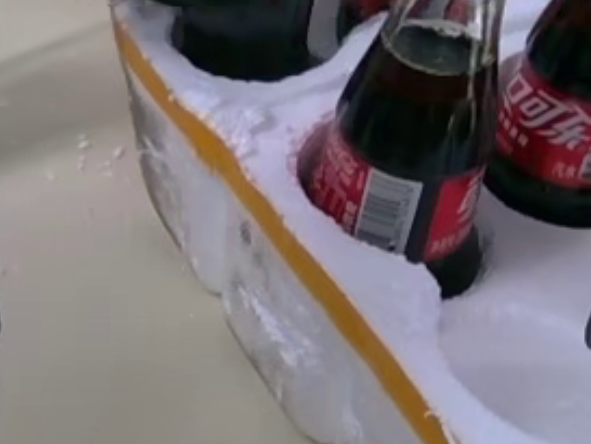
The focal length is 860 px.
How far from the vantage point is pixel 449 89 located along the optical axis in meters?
0.243

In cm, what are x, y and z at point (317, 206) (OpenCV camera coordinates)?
(0.6, -0.5, 28.1)

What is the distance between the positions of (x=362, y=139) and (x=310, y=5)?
0.087 m

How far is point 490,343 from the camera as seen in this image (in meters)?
0.265

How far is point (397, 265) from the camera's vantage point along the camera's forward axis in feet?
0.831

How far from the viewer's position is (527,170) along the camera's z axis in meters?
0.307

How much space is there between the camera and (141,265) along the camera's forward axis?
1.196ft

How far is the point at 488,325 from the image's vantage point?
0.895 feet

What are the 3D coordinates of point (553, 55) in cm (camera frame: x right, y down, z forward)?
(8.1, -5.3, 29.1)

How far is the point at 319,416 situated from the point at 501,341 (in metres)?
0.066

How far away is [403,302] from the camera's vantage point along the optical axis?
9.61 inches

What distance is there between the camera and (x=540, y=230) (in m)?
0.310

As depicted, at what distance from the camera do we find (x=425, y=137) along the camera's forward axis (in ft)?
0.814

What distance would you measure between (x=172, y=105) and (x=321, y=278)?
99 millimetres

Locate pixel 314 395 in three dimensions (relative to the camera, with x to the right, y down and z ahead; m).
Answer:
(0.006, 0.058, 0.289)
